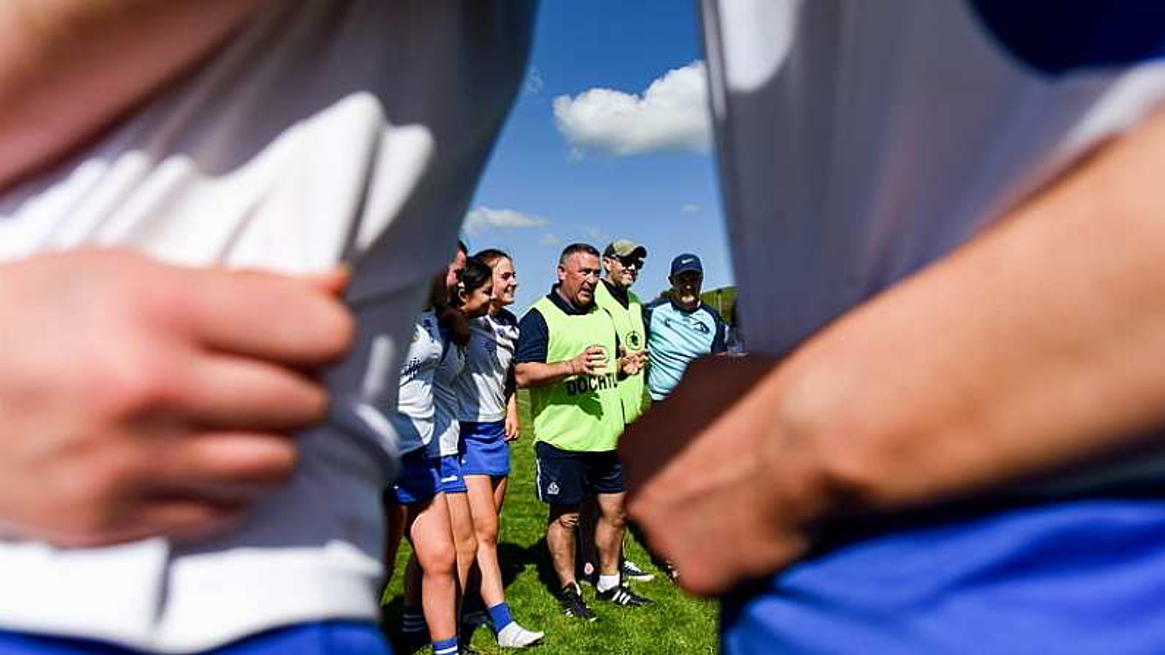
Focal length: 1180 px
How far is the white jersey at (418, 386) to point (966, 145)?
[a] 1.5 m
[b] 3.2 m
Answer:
[b] 3.2 m
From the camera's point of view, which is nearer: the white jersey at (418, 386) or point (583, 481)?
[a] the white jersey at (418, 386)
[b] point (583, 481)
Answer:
[a] the white jersey at (418, 386)
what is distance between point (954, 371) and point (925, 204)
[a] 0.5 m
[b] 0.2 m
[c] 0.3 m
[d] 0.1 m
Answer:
[c] 0.3 m
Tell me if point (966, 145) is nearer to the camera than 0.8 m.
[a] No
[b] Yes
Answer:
[a] No
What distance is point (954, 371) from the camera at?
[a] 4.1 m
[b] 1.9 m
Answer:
[b] 1.9 m
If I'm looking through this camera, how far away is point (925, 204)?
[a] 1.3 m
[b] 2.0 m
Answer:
[b] 2.0 m
